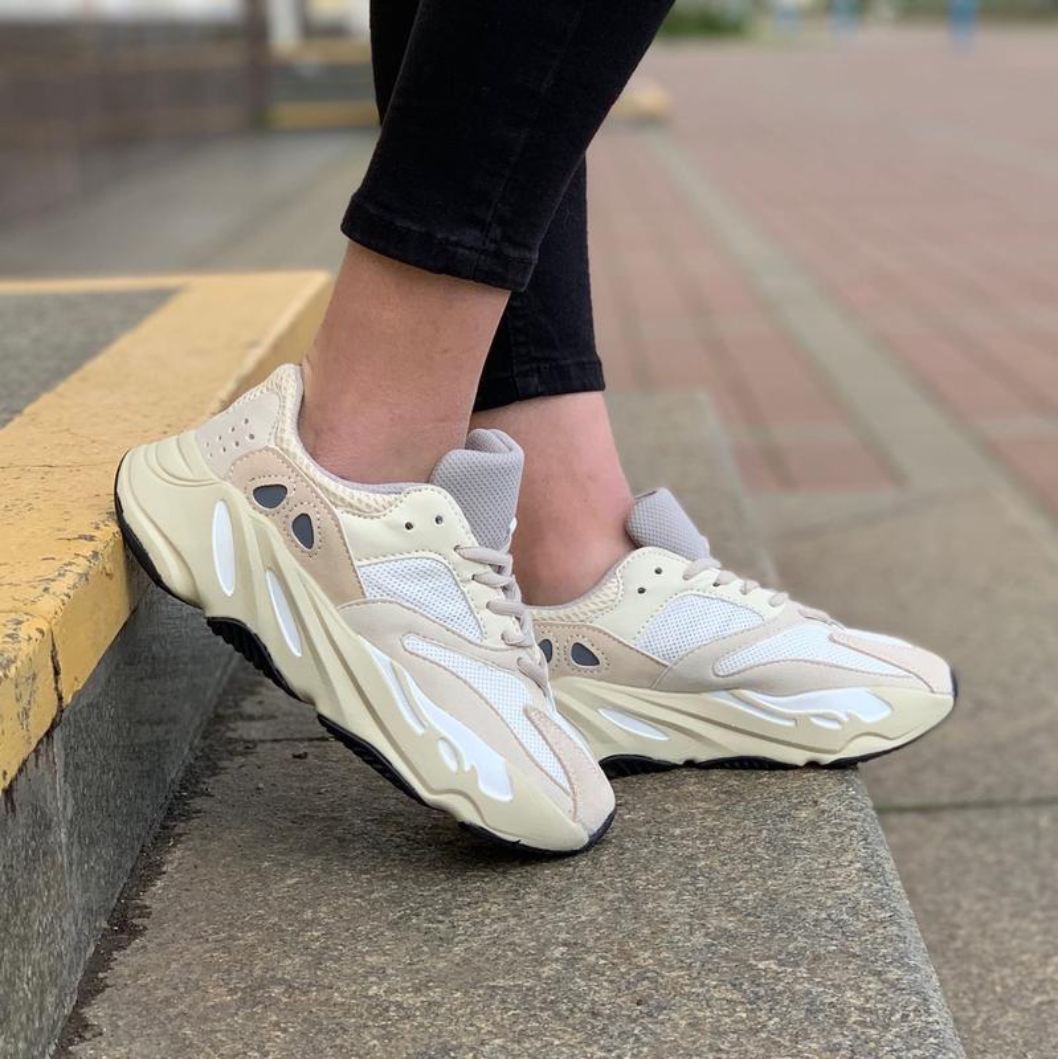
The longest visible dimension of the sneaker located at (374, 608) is 264 millimeters.
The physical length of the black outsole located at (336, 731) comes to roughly 259 millimeters.
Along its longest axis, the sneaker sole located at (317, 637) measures 271 millimeters.
